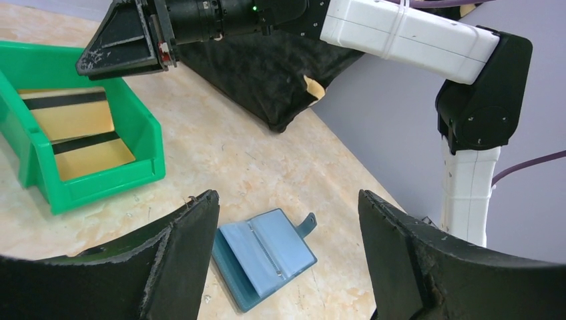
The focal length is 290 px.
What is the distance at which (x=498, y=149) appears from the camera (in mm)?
347

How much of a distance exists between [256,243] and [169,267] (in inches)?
12.29

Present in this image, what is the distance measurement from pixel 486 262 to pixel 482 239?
45.5 cm

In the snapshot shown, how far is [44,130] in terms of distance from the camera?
0.302 meters

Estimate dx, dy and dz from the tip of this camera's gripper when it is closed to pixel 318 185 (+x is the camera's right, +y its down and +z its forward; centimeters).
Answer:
(6.3, 3.4, 45.2)

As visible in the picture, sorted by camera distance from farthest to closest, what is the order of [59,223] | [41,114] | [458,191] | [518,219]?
1. [518,219]
2. [458,191]
3. [41,114]
4. [59,223]

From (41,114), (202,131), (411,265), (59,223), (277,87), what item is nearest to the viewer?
(411,265)

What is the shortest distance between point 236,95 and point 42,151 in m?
0.405

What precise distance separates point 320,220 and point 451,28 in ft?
1.161

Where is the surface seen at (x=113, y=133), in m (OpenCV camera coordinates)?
(-0.222, -0.034, 0.363)

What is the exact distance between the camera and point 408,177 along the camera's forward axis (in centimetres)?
81.7

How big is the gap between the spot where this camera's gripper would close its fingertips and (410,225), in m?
0.066

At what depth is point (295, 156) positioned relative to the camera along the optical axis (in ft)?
2.057

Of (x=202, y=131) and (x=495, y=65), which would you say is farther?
(x=202, y=131)

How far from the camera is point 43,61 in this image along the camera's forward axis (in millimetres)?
320

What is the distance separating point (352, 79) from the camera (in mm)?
843

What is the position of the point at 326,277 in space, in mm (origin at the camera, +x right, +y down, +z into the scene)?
(59, 180, 439)

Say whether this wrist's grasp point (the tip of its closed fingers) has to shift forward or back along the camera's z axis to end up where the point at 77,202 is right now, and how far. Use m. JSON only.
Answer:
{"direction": "forward", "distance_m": 0.125}

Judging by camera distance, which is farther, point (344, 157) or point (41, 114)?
point (344, 157)

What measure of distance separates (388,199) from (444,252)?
73.7cm

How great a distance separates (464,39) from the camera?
0.299 metres

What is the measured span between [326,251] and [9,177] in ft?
1.361

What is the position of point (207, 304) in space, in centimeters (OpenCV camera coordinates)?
(-8.6, 15.6, 31.0)

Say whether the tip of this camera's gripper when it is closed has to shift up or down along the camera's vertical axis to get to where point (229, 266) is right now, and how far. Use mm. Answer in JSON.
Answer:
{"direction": "down", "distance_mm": 108}

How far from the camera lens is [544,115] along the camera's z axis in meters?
0.636

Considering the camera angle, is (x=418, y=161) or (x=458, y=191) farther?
(x=418, y=161)

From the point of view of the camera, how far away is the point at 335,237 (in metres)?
0.517
